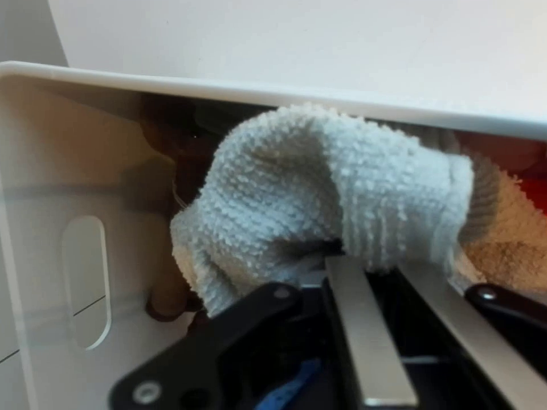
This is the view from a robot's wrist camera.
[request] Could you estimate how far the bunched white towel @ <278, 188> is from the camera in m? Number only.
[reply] 0.149
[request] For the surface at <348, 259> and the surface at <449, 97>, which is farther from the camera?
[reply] surface at <449, 97>
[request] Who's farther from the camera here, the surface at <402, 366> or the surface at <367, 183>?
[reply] surface at <367, 183>
